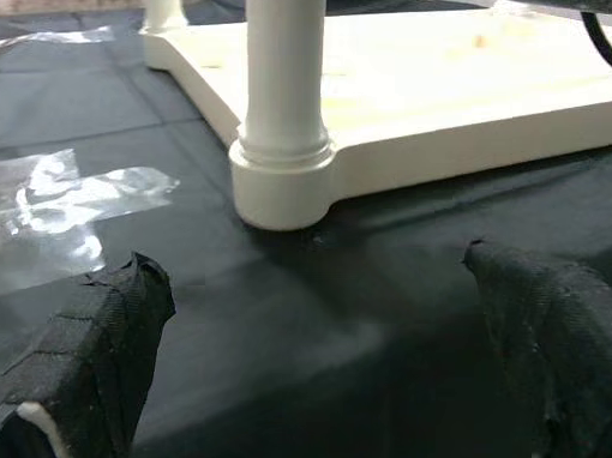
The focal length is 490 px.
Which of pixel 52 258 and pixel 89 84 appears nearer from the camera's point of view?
pixel 52 258

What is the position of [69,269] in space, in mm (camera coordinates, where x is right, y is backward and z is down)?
(-108, -216, 18)

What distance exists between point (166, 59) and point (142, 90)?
0.186ft

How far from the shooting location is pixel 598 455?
66 mm

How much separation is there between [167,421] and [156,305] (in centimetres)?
7.9

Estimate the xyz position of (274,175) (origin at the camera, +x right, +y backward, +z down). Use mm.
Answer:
(-15, -230, -25)

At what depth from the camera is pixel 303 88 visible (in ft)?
0.709

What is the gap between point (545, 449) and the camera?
0.253ft

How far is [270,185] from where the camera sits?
233 millimetres

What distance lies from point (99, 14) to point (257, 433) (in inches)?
30.54

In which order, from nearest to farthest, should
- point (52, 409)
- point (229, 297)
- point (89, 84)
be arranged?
point (52, 409) < point (229, 297) < point (89, 84)

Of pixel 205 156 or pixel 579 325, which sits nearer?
pixel 579 325

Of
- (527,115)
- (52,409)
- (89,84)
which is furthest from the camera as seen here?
(89,84)

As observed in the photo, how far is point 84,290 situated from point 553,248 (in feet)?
0.758

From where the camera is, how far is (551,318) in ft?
0.253

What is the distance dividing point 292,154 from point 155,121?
0.176m

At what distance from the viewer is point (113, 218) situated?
249 millimetres

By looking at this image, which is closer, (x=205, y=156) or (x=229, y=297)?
(x=229, y=297)

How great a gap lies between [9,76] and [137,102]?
0.534 ft

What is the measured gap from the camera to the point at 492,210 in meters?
0.272

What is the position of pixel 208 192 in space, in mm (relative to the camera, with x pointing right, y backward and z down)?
(-56, -274, -21)

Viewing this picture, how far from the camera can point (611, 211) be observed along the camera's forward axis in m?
0.276

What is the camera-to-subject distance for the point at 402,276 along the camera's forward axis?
22.0 centimetres
